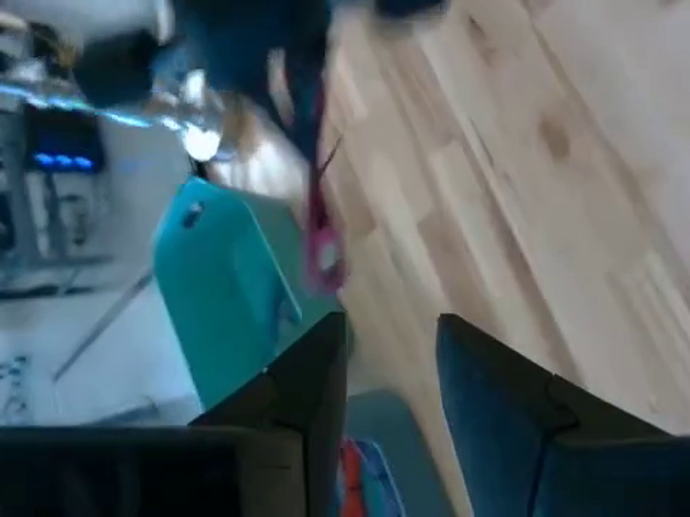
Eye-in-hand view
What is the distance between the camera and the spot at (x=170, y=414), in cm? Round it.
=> Around 281 centimeters
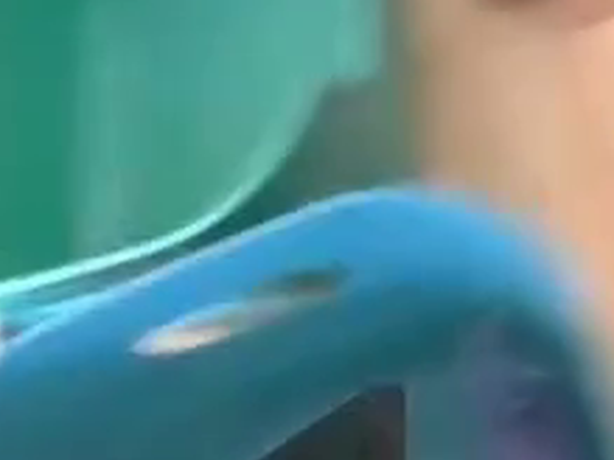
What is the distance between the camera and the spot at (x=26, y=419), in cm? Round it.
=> Around 28 centimeters
